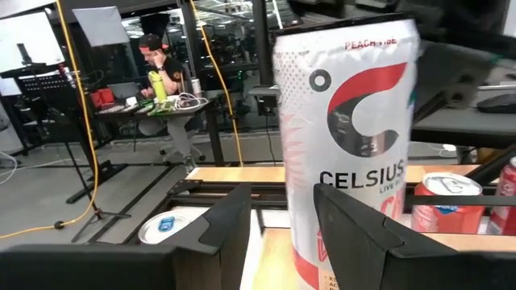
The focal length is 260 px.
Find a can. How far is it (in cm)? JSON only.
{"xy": [344, 60], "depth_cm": 9.3}
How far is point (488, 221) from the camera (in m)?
0.361
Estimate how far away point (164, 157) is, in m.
3.106
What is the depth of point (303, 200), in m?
0.123
